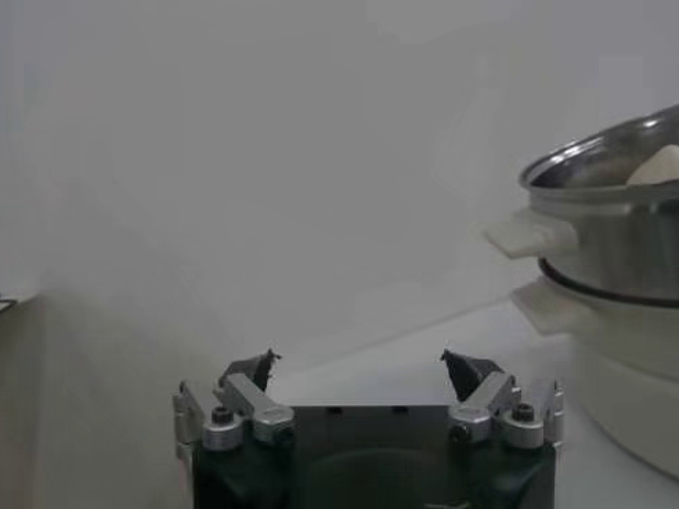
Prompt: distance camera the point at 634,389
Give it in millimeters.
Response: Measured from the camera, the point at 634,389 is 311 mm away.

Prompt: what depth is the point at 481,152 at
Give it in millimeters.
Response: From the viewpoint of this photo, the point at 481,152 is 634 mm away.

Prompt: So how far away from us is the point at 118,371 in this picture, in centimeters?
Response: From the viewpoint of this photo, the point at 118,371 is 68.2 cm away.

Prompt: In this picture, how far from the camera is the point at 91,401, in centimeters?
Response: The point at 91,401 lies at roughly 69.2 cm from the camera.

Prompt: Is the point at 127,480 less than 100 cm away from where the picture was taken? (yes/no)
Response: Yes

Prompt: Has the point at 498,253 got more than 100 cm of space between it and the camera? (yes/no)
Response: No

